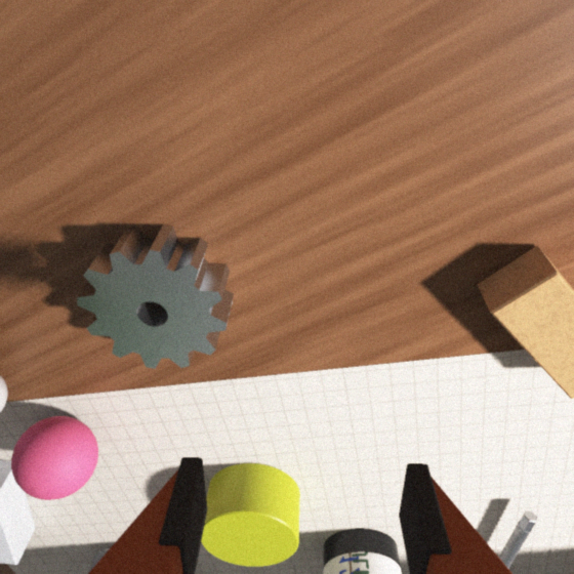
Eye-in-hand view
**does the cylinder at [252, 516] sit closer to the lens than the box at [536, 313] does
Answer yes or no.**
No.

**does the spot at [113, 25] sit closer to the lens than the ball at [54, 457] does
Answer yes or no.**
Yes.

**does the spot at [282, 546] sit closer to the lens than the gear at [163, 286] does
Answer yes or no.**
No.

**does the spot at [203, 440] sit closer to the lens than the spot at [38, 70] does
Answer yes or no.**
No.

**does the spot at [231, 240] sit closer to the lens than the spot at [7, 415] does
Answer yes or no.**
Yes.

**Work out how far the spot at [133, 1] is from the camera's viewpoint. (in cm)**
~15.7 centimeters.

**Not the pixel distance, the real one: how far is the ball at [54, 457] from the gear at [163, 286], in cm?**
~11.0 centimeters.

